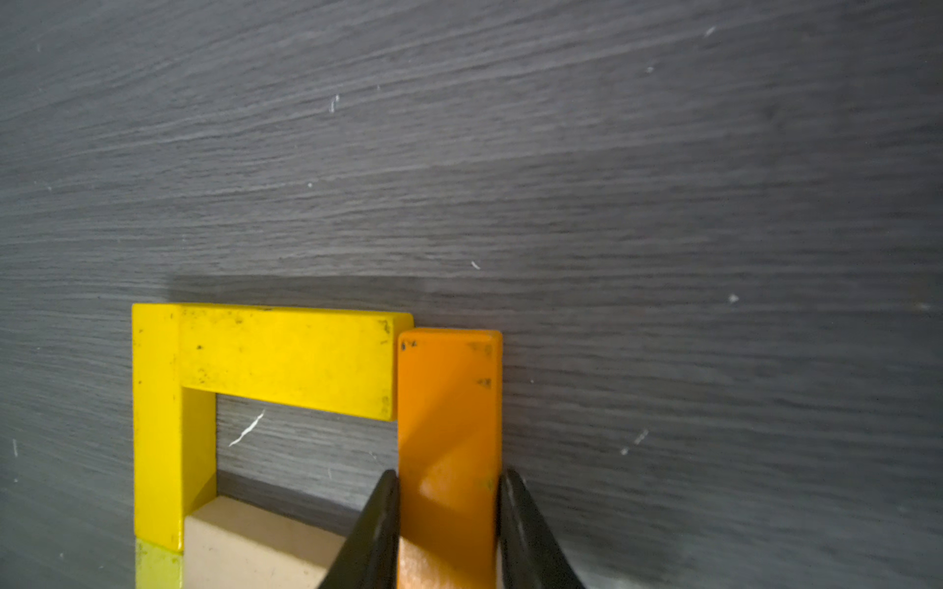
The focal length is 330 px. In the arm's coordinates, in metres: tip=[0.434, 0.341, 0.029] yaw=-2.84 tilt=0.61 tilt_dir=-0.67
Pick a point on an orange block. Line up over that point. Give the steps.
Orange block: pixel (449, 408)
Spot straight below the gripper: (458, 485)
Offset right in the picture ≈ 0.002 m
Offset up in the picture ≈ 0.022 m
Picture right, in the arm's axes = (cos(yaw), sin(yaw)) = (cos(-2.84), sin(-2.84)) = (-0.955, -0.297)
Picture up, in the arm's axes = (-sin(yaw), cos(yaw)) = (0.297, -0.955)
Move = offset right · picture right + offset up · picture up = 0.002 · (-0.955, -0.297) + 0.022 · (0.297, -0.955) = (0.005, -0.022) m
New position = tip + move = (0.434, 0.341) + (0.005, -0.022) = (0.439, 0.319) m
Distance to move = √(0.005² + (-0.022)²) = 0.023 m
Lined up already (within 0.02 m)? 0.023 ≥ 0.02, so no
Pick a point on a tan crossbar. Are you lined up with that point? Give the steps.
Tan crossbar: pixel (245, 541)
Spot straight below the gripper: (458, 485)
Offset right in the picture ≈ -0.078 m
Offset up in the picture ≈ -0.031 m
Picture right, in the arm's axes = (cos(yaw), sin(yaw)) = (cos(-2.84), sin(-2.84)) = (-0.955, -0.297)
Picture up, in the arm's axes = (-sin(yaw), cos(yaw)) = (0.297, -0.955)
Move = offset right · picture right + offset up · picture up = -0.078 · (-0.955, -0.297) + (-0.031) · (0.297, -0.955) = (0.065, 0.053) m
New position = tip + move = (0.434, 0.341) + (0.065, 0.053) = (0.499, 0.394) m
Distance to move = √(0.065² + 0.053²) = 0.084 m
Lined up (within 0.02 m)? 0.084 ≥ 0.02, so no
